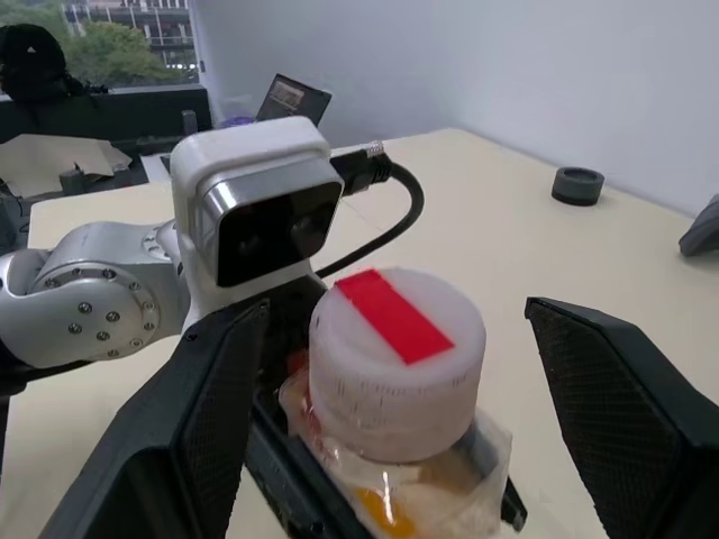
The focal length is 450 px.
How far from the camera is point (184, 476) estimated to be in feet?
0.20

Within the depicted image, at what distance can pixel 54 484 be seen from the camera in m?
0.26

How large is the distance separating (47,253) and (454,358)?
0.670ft

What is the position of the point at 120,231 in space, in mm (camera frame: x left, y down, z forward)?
(107, -20, 203)

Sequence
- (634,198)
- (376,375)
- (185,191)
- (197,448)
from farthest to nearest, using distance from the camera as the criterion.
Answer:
(634,198)
(185,191)
(376,375)
(197,448)

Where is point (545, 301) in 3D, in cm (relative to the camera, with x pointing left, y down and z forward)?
(-4.4, 0.6, 9.9)

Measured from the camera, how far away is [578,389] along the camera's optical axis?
0.08 metres

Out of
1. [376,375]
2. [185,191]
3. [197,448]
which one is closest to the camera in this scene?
[197,448]

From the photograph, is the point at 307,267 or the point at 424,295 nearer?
the point at 424,295

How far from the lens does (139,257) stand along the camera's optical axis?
19.4 centimetres

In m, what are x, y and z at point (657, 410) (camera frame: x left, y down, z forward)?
(-0.044, 0.019, 0.062)

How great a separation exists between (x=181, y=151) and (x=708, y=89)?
69.3 centimetres

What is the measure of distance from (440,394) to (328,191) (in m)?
0.07

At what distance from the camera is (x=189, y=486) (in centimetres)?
6.1

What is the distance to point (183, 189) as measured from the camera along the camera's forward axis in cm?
12.4

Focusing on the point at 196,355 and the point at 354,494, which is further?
the point at 354,494

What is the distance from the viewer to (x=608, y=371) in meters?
0.07

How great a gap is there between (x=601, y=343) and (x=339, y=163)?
0.328ft

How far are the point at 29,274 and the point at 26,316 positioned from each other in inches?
0.85

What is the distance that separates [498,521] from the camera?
0.362 feet

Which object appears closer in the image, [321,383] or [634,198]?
[321,383]

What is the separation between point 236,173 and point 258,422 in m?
0.07

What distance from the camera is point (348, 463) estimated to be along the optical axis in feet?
0.34
